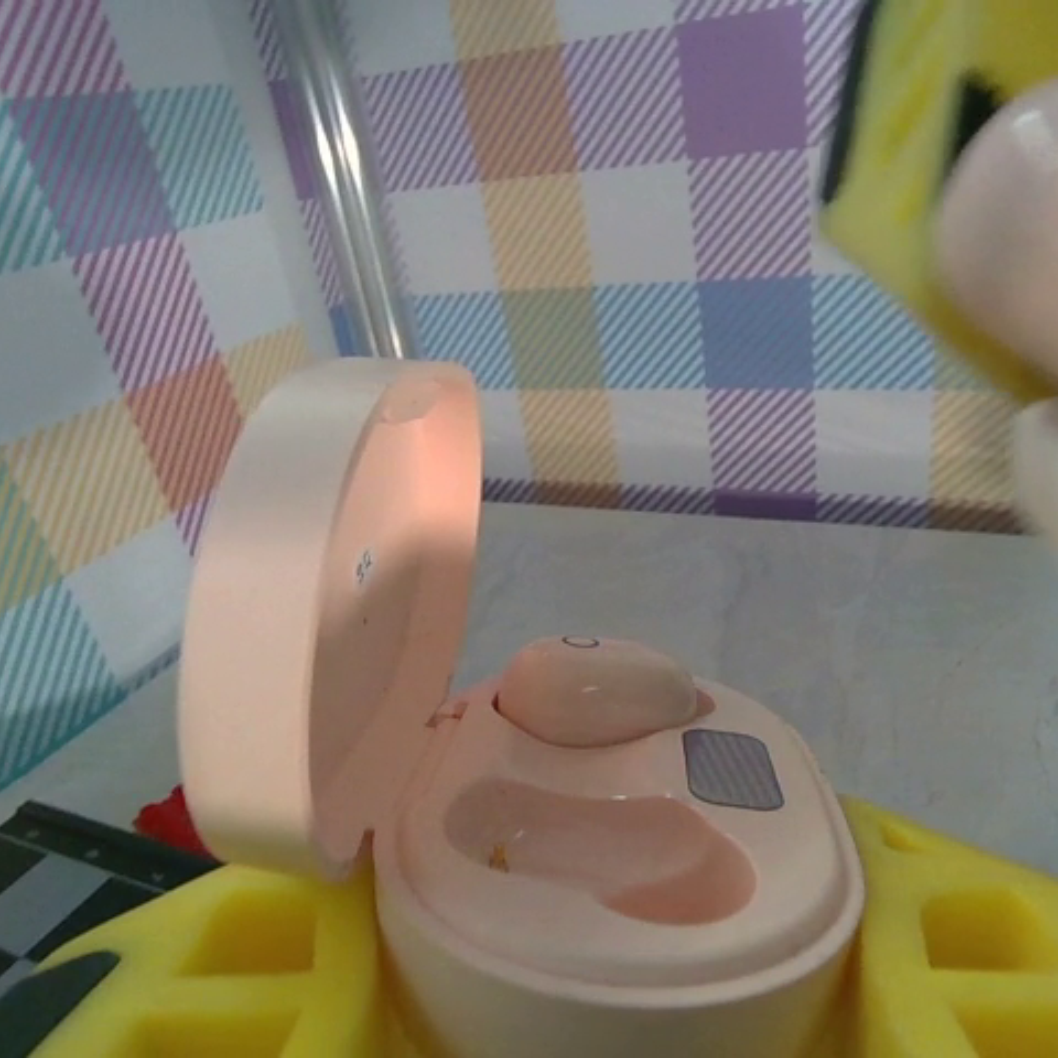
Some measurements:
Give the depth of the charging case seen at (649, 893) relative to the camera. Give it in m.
0.062 meters

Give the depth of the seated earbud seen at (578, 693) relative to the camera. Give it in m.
0.085 meters

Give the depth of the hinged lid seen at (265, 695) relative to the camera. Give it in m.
0.052 meters

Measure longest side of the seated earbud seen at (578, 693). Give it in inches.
0.8 inches

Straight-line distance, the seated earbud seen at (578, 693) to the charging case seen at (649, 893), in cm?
2.5 centimeters

